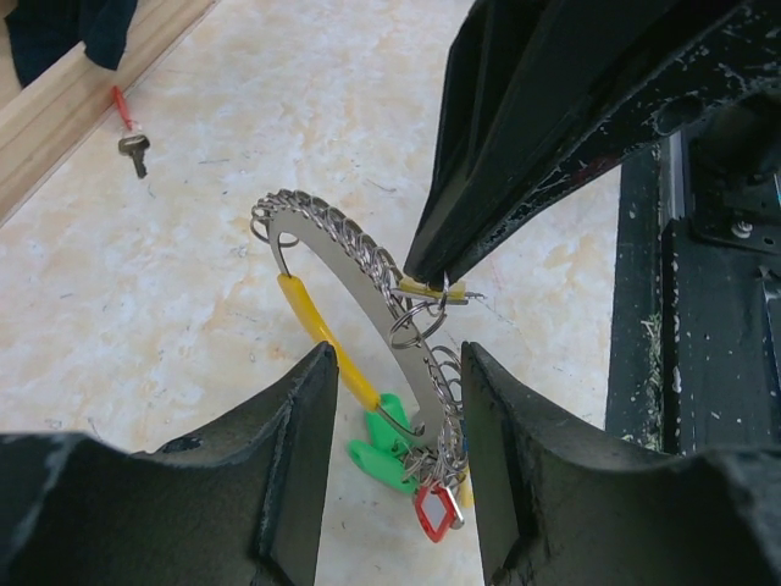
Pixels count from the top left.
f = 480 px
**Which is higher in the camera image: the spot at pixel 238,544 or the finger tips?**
the finger tips

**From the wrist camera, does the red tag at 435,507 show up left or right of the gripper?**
right

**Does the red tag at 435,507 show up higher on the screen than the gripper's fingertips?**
no

